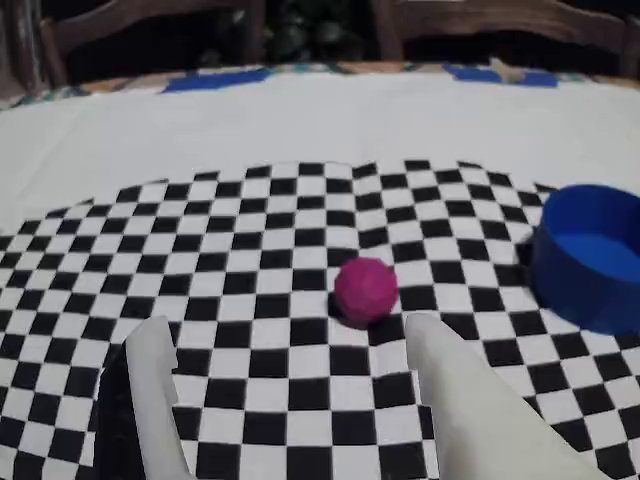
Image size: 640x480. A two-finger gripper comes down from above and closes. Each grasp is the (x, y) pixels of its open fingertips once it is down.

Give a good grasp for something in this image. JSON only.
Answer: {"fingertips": [[306, 314], [422, 296]]}

